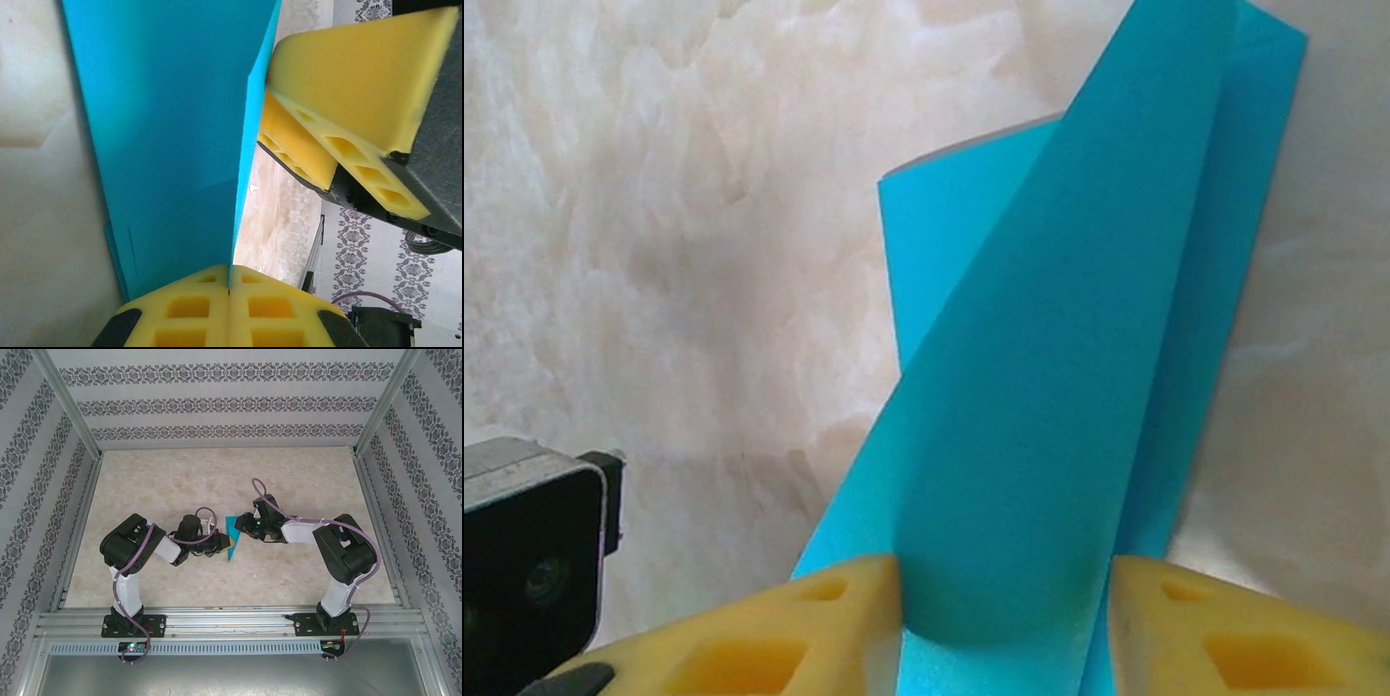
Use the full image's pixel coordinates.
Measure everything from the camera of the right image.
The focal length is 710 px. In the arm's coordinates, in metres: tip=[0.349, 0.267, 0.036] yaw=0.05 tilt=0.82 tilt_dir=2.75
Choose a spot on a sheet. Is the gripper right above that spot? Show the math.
Sheet: pixel (1073, 424)
Where the gripper would land: (1006, 591)
Gap right in the image ≈ 0.009 m
Gap up in the image ≈ 0.024 m
Image right, in the arm's axes = (cos(yaw), sin(yaw)) = (cos(0.05), sin(0.05)) = (0.999, 0.050)
Image up, in the arm's axes = (-sin(yaw), cos(yaw)) = (-0.050, 0.999)
Move = gap right * image right + gap up * image up = 0.009 * (0.999, 0.050) + 0.024 * (-0.050, 0.999) = (0.008, 0.024) m
New position = tip + move = (0.349, 0.267) + (0.008, 0.024) = (0.357, 0.291) m
Length of the move = sqrt(0.008^2 + 0.024^2) = 0.025 m
Lined up (within 0.02 m)? 0.025 >= 0.02, so no
